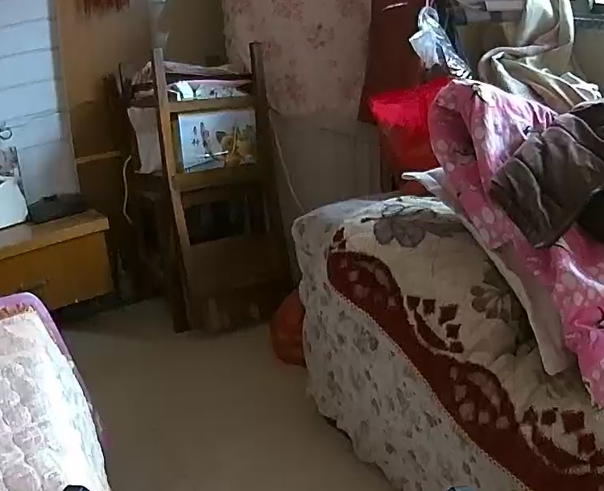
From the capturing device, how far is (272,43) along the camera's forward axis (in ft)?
5.381

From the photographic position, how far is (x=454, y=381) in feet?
2.072

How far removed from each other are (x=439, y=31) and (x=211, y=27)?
1.043 meters

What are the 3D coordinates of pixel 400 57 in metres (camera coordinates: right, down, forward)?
(0.285, -0.551, 1.348)

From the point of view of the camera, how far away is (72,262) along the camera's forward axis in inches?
57.95

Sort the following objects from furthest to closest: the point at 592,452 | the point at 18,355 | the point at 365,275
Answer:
the point at 365,275, the point at 18,355, the point at 592,452

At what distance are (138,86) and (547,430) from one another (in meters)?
1.450

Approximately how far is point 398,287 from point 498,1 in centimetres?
106.8

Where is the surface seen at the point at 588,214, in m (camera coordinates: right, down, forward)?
(0.376, -0.061, 0.582)

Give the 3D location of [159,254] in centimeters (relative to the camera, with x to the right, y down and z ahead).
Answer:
(-46.7, 2.0, 159.6)

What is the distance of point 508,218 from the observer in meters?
0.628

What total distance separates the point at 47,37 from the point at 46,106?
27.0cm

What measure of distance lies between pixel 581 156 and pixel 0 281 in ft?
4.975

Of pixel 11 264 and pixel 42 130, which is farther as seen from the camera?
pixel 42 130

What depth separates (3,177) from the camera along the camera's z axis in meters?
1.551

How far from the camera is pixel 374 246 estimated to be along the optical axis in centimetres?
78.7

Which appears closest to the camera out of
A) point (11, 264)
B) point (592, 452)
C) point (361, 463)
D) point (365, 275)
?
point (592, 452)

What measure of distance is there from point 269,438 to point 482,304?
0.638 meters

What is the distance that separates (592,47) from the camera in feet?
4.020

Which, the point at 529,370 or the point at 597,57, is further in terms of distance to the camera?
the point at 597,57

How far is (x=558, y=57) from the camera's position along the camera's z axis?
4.148ft

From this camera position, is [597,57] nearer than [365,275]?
No

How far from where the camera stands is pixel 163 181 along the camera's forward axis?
4.850 feet
